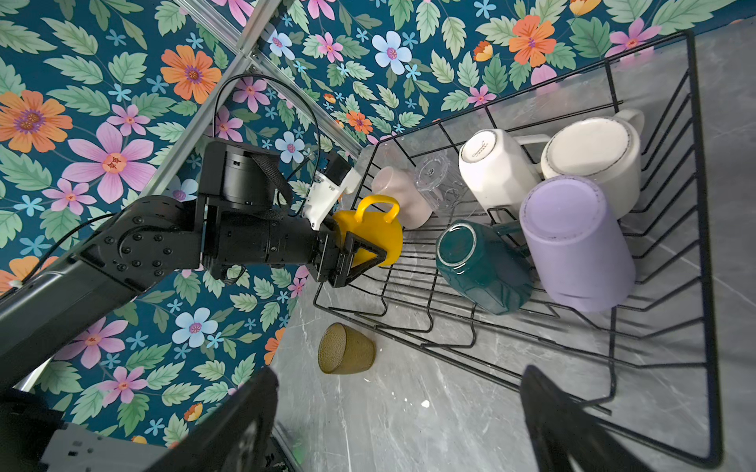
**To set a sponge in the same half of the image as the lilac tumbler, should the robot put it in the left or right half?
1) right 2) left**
1

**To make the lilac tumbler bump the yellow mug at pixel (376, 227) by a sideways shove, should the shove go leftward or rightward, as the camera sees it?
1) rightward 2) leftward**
2

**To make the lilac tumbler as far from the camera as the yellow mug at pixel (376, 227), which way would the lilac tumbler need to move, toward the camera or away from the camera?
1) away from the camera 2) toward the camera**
1

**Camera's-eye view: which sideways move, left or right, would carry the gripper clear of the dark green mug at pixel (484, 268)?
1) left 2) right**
1

